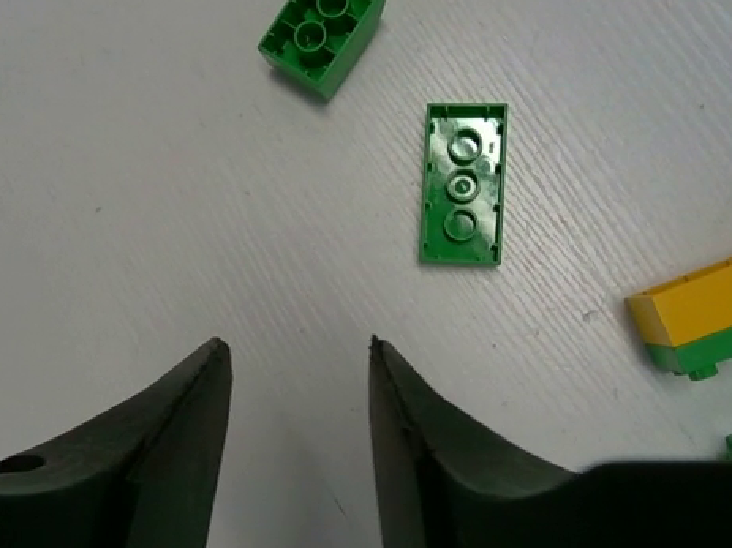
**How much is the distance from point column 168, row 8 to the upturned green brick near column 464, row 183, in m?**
Looks like 0.159 metres.

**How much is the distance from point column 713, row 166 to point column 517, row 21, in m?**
Looks like 0.097 metres.

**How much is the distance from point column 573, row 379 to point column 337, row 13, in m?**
Looks like 0.179 metres.

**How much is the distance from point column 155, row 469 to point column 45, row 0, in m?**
Looks like 0.292 metres.

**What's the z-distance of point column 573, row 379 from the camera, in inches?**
Depth: 9.9 inches.

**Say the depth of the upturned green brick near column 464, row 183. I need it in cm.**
25.6 centimetres or so.

